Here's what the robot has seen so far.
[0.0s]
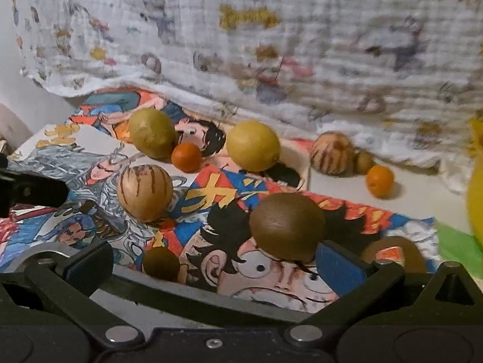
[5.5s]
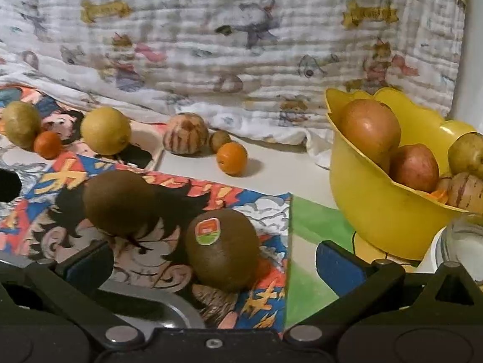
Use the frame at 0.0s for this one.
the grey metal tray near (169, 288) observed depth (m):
0.223
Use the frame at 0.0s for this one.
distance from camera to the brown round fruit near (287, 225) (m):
0.239
